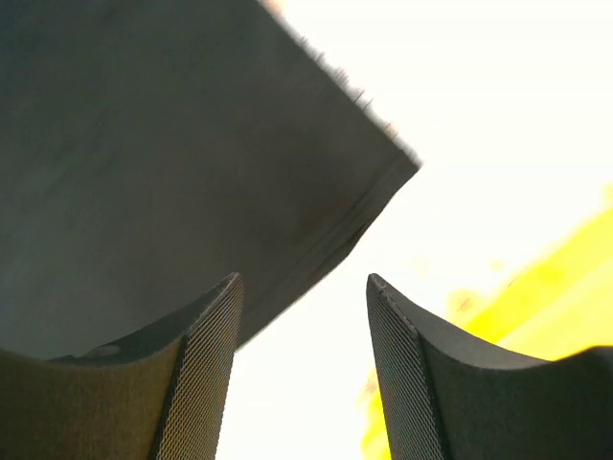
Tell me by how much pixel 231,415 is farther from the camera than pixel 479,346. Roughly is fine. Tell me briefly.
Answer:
by 9 in
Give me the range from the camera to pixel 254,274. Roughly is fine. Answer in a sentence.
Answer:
Pixel 254,274 sits about 12 in away.
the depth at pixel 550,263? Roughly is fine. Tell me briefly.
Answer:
Somewhere near 11 in.
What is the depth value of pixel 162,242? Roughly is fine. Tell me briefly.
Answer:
About 11 in from the camera.
